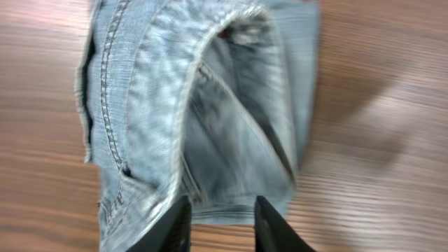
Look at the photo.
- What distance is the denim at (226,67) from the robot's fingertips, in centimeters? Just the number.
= 17.7
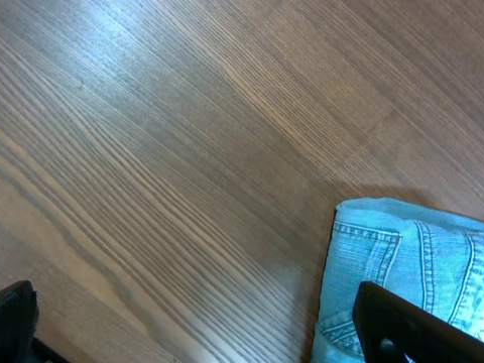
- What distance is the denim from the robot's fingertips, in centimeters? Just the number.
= 32.3
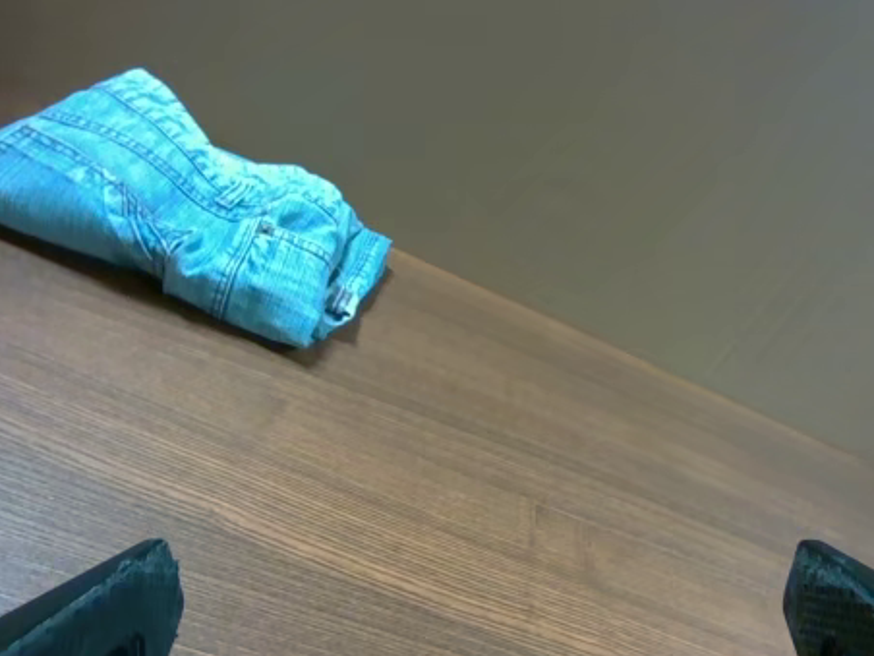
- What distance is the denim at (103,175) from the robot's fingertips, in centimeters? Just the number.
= 39.7
